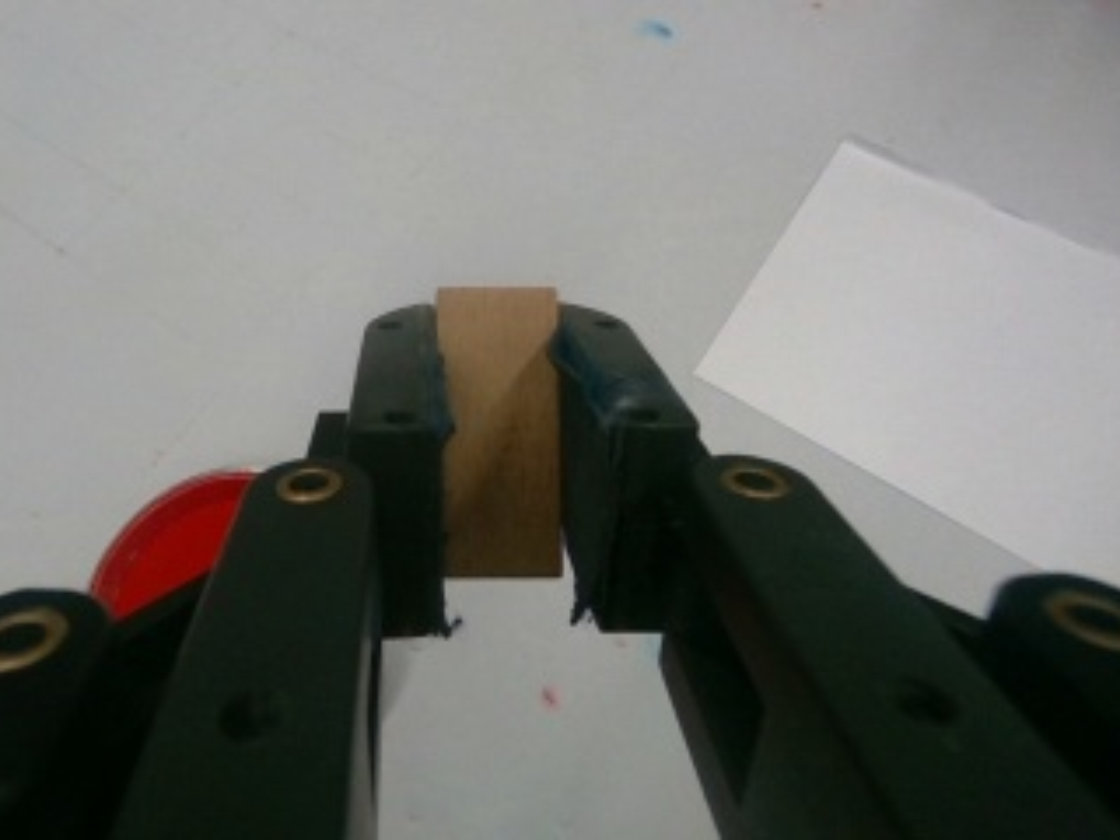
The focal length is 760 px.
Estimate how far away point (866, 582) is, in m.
0.064
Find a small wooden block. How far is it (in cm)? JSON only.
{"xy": [502, 428], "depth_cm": 10.3}
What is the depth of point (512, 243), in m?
0.248
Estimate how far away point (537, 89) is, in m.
0.272
